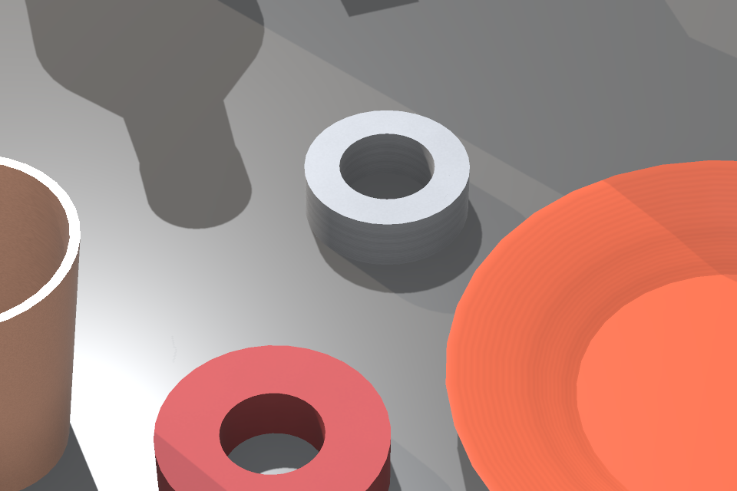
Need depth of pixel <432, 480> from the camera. The distance between the camera and pixel <432, 480> comes out to 0.73 m.
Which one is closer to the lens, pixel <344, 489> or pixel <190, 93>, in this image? Of pixel <344, 489> and pixel <190, 93>, the shallower in depth is pixel <344, 489>.
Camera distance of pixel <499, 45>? The photo places pixel <499, 45> at a depth of 0.87 m.
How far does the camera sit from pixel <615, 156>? In camera coordinates, pixel <615, 156> has a depth of 0.83 m.
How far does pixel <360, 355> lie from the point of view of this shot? The camera sees pixel <360, 355> at a depth of 0.76 m.
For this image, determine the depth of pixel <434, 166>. Measured from the camera, pixel <434, 166> is 0.80 m away.
